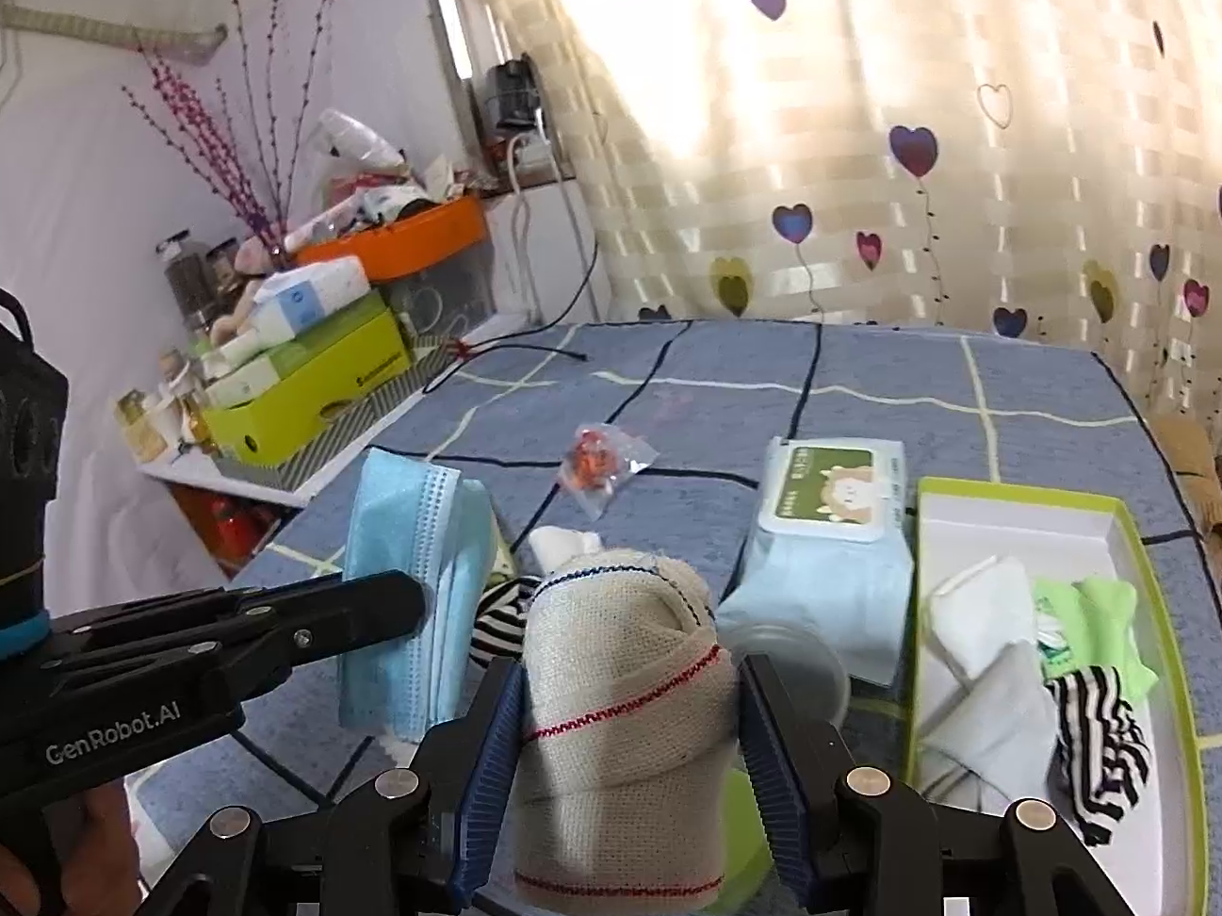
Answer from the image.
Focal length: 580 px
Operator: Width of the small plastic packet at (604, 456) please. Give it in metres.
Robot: 0.064 m
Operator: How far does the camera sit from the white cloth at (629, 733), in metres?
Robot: 0.100 m
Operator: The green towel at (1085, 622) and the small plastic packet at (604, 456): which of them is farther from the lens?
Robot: the small plastic packet
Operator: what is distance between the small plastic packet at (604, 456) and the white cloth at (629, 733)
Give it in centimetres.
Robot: 34.7 cm
